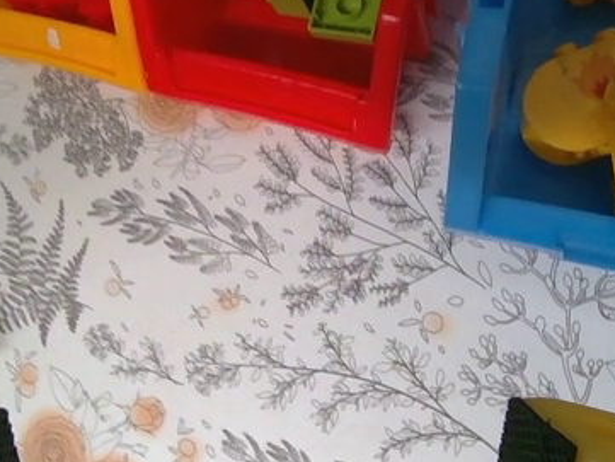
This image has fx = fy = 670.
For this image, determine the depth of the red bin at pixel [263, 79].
28.8 cm
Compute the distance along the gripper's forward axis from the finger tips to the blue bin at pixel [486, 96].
11.5 cm
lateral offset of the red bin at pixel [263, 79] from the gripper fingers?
0.6 cm right
